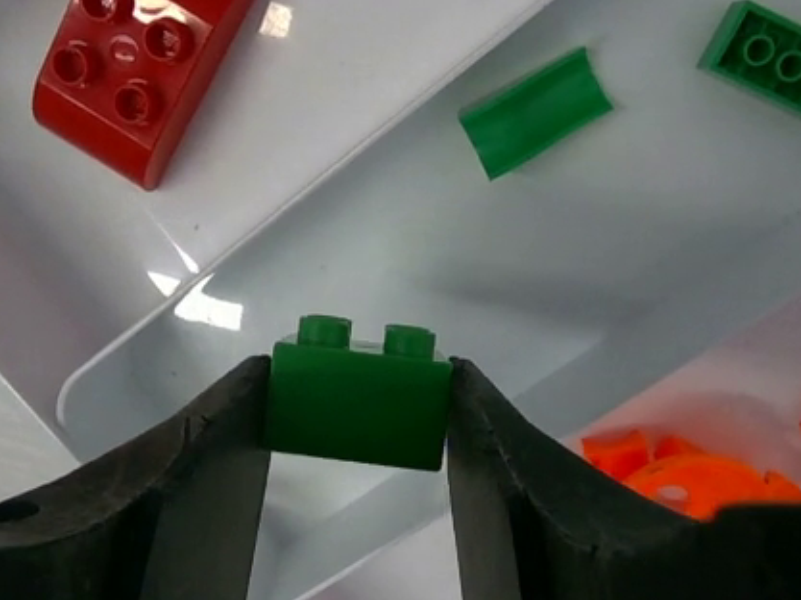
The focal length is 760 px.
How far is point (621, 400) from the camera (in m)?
0.171
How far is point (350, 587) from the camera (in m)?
0.224
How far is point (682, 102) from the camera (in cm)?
17.6
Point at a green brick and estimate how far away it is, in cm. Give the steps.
Position in the image: (350, 400)
Edges: (351, 461), (365, 344)
Size in pixels = √((365 - 351)² + (461 - 344)²) = 118 px
Actual size ≈ 2.2 cm
Distance = focal length × actual size / size in pixels = 760 × 2.2 / 118 = 14.2 cm
